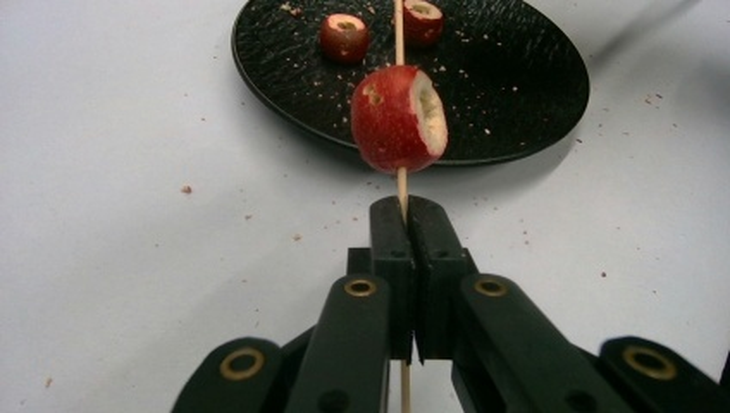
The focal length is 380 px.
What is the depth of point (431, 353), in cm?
7.8
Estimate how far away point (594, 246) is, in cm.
17.2
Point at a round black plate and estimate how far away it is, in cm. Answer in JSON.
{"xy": [503, 64], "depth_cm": 23.7}
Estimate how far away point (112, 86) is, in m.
0.206
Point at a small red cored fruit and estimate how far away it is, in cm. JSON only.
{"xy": [396, 116], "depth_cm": 8.4}
